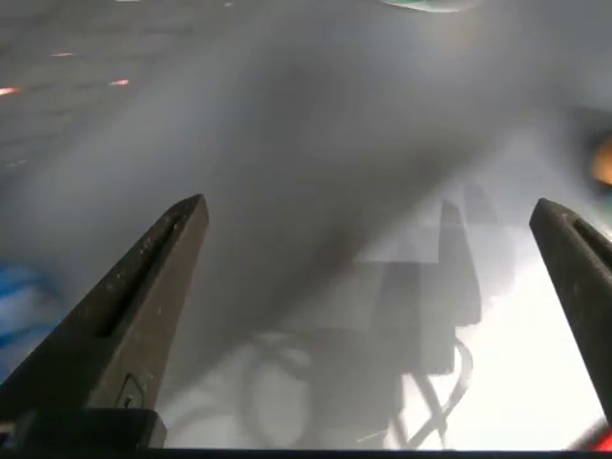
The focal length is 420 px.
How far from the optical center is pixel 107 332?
0.083 m

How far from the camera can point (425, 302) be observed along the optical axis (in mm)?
187

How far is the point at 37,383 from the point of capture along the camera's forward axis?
0.070 meters

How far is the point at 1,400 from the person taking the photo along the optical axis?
0.068m

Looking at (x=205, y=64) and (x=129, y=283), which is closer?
(x=129, y=283)

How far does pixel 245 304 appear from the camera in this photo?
0.670ft

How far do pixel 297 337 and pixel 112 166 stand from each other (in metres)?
0.136

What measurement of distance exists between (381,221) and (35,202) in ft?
0.619

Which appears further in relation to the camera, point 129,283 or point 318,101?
point 318,101

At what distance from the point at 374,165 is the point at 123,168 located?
0.135 meters

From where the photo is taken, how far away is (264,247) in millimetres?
208

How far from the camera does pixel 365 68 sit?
21.6 centimetres

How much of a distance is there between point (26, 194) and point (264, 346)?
15.9 cm

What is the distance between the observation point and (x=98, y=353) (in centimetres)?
7.5

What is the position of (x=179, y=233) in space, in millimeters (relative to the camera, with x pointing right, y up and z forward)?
(-32, -1, 108)

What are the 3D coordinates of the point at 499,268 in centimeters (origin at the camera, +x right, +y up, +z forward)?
(8.8, -1.8, 18.4)

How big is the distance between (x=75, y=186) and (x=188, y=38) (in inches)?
3.99

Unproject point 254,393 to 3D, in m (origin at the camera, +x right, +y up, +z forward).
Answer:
(-0.023, -0.076, 0.195)

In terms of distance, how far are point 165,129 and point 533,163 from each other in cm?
18.9

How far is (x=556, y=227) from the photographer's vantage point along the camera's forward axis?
4.21 inches
